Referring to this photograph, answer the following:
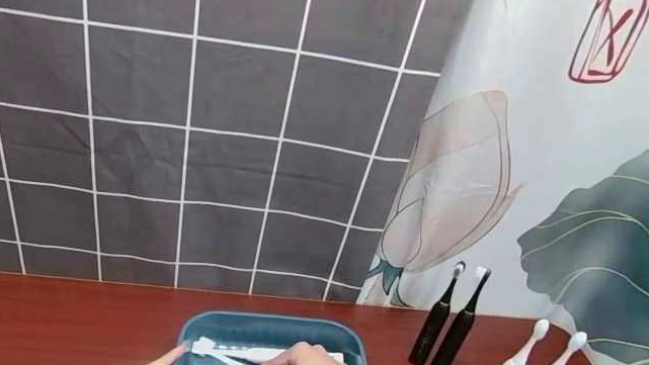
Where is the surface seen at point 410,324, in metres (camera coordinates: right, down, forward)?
(0.139, 0.258, 0.781)

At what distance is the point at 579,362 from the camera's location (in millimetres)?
753

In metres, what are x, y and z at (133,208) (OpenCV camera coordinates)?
(-0.279, 0.041, 0.669)

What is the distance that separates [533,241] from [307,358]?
42.6 centimetres

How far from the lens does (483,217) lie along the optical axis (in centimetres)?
72.5

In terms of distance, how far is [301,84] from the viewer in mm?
615

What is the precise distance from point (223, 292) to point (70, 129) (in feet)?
1.203

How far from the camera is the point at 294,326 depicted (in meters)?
0.637

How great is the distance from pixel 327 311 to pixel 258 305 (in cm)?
11.7

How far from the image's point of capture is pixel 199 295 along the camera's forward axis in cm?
75.6

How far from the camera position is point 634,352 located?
2.444ft

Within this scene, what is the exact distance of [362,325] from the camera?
766 millimetres

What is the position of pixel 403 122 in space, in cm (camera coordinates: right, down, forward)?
(9.9, -8.5, 64.4)

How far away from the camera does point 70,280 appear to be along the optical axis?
2.320ft

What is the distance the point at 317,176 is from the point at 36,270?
0.482m

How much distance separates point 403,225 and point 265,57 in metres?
0.348

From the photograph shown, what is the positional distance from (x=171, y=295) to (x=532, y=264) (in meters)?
0.577

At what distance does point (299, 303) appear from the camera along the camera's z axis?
788 millimetres
